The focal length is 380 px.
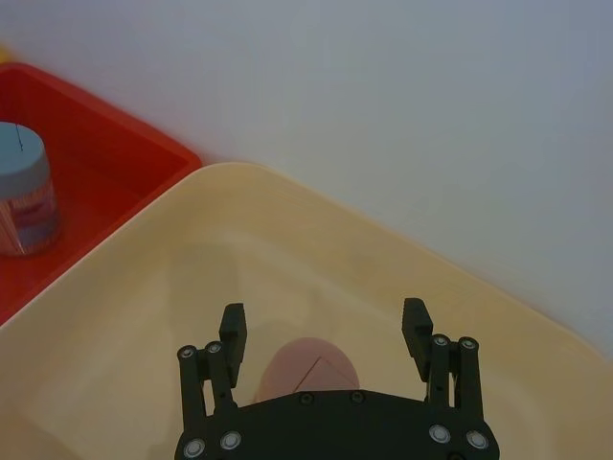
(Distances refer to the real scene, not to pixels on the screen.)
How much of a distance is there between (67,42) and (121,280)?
19.5 cm

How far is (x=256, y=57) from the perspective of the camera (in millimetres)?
249

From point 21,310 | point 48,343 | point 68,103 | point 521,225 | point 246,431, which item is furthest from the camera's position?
point 68,103

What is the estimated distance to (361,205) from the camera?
0.934 ft

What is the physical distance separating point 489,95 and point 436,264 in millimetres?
126

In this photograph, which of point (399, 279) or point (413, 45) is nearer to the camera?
point (413, 45)

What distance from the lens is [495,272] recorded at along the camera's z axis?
0.274 metres

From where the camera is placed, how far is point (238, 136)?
289 millimetres

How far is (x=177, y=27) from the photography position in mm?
256

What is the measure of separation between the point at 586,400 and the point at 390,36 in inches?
11.91

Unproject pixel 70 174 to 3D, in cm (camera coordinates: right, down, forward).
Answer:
(-19.9, -4.6, 31.2)

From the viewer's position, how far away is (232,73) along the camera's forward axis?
262 mm

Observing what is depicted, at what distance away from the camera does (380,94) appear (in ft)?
0.761

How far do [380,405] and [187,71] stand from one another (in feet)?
0.851

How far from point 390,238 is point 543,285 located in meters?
0.113

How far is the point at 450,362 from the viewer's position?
14.3cm

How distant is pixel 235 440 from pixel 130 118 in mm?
265

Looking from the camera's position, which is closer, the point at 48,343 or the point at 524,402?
the point at 48,343

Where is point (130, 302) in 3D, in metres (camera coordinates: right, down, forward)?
(-0.121, 0.050, 0.256)

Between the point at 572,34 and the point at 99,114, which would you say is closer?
the point at 572,34

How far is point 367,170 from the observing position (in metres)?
0.268

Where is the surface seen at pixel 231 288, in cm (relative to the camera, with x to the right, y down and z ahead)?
(-5.9, 4.6, 29.1)

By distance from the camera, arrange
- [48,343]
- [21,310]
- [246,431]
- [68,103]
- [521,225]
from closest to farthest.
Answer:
[246,431], [21,310], [48,343], [521,225], [68,103]
